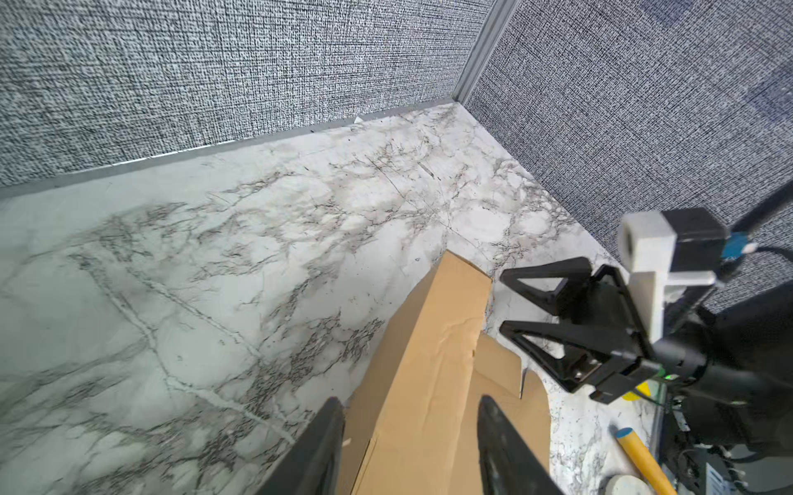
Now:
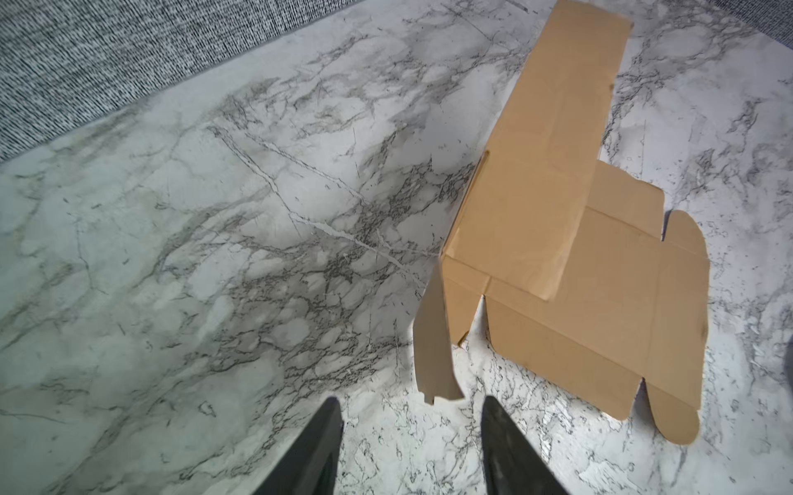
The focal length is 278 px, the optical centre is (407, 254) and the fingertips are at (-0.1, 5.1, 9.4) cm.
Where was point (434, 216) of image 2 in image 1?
[335, 379]
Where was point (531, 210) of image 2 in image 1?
out of view
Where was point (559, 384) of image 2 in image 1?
out of view
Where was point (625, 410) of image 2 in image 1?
out of view
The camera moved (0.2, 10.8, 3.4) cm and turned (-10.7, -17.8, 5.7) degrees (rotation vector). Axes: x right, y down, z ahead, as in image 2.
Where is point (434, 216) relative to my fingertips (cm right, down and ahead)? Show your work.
Same point in image 1: (335, 379)
Lens distortion: small, but non-square pixels can throw off triangulation
Depth ≈ 29.7 cm
Right of the camera ≈ 2.8 cm
Down from the camera ≈ -3.7 cm
Offset = (right, down, depth) − fingertips = (2.8, -3.7, 29.7) − (-0.1, 5.1, 9.4) = (2.9, -8.8, 20.3) cm
Between the fingers? no
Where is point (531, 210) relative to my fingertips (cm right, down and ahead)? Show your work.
Same point in image 1: out of view, so can't triangulate
Depth ≈ 12.0 cm
Right of the camera = (x − centre x) × depth / focal length = (531 − 407) × 12.0 / 278 = 5.4 cm
Down from the camera = (y − centre y) × depth / focal length = (210 − 254) × 12.0 / 278 = -1.9 cm
Offset = (right, down, depth) − fingertips = (5.4, -1.9, 12.0) − (-0.1, 5.1, 9.4) = (5.5, -7.0, 2.6) cm
Between the fingers? no
